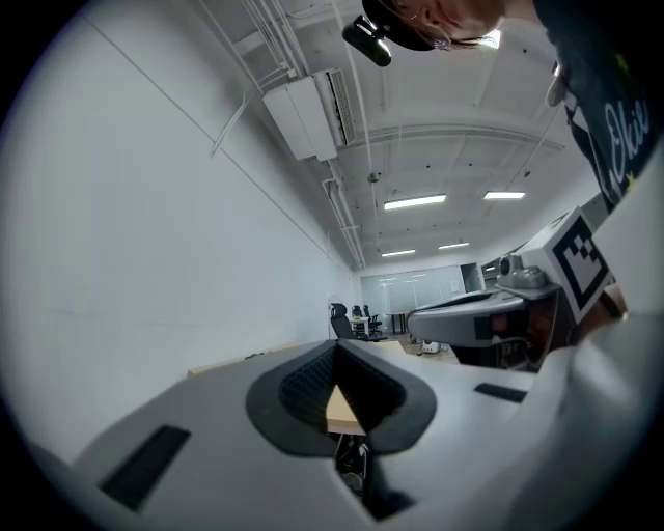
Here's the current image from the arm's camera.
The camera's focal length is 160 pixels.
Camera distance of the spot at pixel (388, 180) in meters? No need to be exact. -> 2.7 meters
From this vantage point, how far off is the spot at pixel (296, 338) in meters? No need to be exact. -> 1.5 meters
I want to know how far the spot at pixel (370, 308) is from the camera. (in meters) No need to be exact. -> 5.0 meters
At what distance from the camera does the spot at pixel (393, 158) appear in meters? No need to be exact. -> 2.2 meters
In the actual world, the spot at pixel (203, 328) is how far from the spot at pixel (370, 308) in meters? No need to be exact. -> 4.9 meters
how far is the spot at pixel (317, 165) from the spot at pixel (286, 182) in real life
(in meters) No need to be exact. -> 0.9 meters
Distance of the spot at pixel (286, 182) from the lens in meters? No need to be exact. -> 1.7 meters
If you measured straight from the spot at pixel (388, 180) to the spot at pixel (393, 158) with a ruler, what would you get in meters? No need to be exact. -> 0.5 meters
